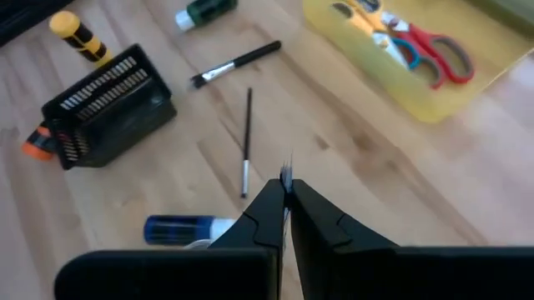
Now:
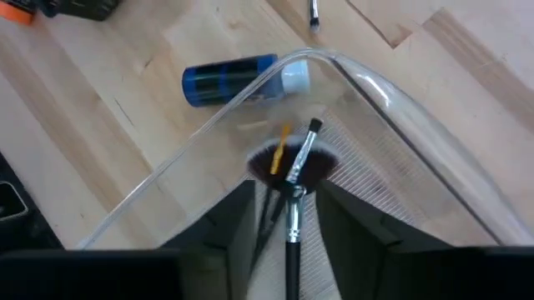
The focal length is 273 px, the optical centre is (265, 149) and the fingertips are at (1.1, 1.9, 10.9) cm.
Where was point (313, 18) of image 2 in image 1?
[243, 193]
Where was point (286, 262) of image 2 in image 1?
out of view
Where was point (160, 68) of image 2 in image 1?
[133, 208]
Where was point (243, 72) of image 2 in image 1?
[187, 224]
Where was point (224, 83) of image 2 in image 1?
[172, 231]
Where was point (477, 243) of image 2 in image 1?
out of view
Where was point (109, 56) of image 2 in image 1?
[98, 193]
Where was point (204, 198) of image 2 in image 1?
out of view
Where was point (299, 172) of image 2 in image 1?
out of view
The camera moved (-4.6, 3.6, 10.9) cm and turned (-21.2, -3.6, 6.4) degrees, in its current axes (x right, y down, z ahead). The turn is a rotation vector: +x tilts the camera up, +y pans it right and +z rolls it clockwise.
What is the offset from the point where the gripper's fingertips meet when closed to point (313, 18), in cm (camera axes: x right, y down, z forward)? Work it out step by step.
In image 1: (243, 193)
Lens distortion: small
Without the rotation = (243, 193) rotated by (21.2, 3.6, -6.4) degrees = (260, 92)
Disparity in y = 92 - 18 = 74 px
Pixels from centre = 92 - 149 = -57 px
Depth = (focal length · move down - pixels from centre · move ahead) / disparity = (273 · 3.6 - (-57) · 10.9) / 74 = (982.8 - (-621.3)) / 74 = 1604.1 / 74 = 21.7 cm
Right of the camera = (x - centre x) · depth / focal length = (313 - 265) · 21.7 / 273 = 3.8 cm
Down from the camera = (y - centre y) · depth / focal length = (18 - 149) · 21.7 / 273 = -10.4 cm
Offset = (right, down, depth) - fingertips = (3.8, -10.4, 21.7) - (1.1, 1.9, 10.9) = (2.7, -12.3, 10.8) cm
Would closing now pinch that exact spot? no
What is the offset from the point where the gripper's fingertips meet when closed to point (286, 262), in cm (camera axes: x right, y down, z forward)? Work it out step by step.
In image 1: out of view, so can't triangulate
Depth by eye ≈ 21.8 cm
Right of the camera = (x - centre x) · depth / focal length = (286 - 265) · 21.8 / 273 = 1.7 cm
Down from the camera = (y - centre y) · depth / focal length = (262 - 149) · 21.8 / 273 = 9.0 cm
Offset = (right, down, depth) - fingertips = (1.7, 9.0, 21.8) - (1.1, 1.9, 10.9) = (0.6, 7.1, 10.9) cm
Would closing now pinch that exact spot? no
